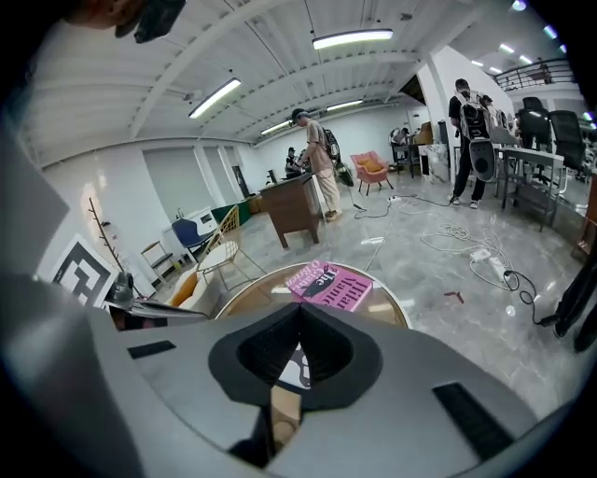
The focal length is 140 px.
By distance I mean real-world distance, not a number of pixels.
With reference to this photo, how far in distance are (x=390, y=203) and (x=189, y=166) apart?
4.566 meters

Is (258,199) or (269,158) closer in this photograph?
(258,199)

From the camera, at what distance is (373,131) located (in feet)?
12.923

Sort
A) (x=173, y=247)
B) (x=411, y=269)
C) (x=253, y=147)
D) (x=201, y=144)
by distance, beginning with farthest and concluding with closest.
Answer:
(x=253, y=147), (x=201, y=144), (x=173, y=247), (x=411, y=269)

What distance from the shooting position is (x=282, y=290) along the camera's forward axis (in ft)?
1.608

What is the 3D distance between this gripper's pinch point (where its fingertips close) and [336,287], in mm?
322

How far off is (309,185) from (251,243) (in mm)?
1317

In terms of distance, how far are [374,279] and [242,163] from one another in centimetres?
578.0

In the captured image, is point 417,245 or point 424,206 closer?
point 417,245

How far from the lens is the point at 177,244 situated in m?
2.213

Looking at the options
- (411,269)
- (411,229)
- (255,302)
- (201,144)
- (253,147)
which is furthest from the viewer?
(253,147)

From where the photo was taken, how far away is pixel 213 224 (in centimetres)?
287.2

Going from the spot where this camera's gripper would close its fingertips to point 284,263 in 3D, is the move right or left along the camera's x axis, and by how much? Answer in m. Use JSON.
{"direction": "left", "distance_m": 0.146}

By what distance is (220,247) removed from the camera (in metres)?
1.088

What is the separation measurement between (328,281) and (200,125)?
14.924 feet

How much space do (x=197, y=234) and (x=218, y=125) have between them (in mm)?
3261

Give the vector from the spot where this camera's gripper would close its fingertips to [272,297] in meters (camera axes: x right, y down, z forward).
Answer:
(-0.091, 0.176, 0.371)

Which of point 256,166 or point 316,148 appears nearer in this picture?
point 316,148

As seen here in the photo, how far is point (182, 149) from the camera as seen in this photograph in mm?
2662

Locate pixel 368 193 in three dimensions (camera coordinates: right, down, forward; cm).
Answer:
(140.8, -82.5, 263.8)

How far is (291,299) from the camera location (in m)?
0.438

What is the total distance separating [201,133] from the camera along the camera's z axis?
9.369ft

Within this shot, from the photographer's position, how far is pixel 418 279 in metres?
0.746

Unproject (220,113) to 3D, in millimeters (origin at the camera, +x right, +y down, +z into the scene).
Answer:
(-1915, -2919, 2496)

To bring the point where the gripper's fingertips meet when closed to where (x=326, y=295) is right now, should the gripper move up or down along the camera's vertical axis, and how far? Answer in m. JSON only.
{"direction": "down", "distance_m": 0.120}

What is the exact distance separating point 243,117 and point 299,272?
4.665m

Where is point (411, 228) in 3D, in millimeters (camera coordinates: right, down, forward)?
(1158, -61, 1228)
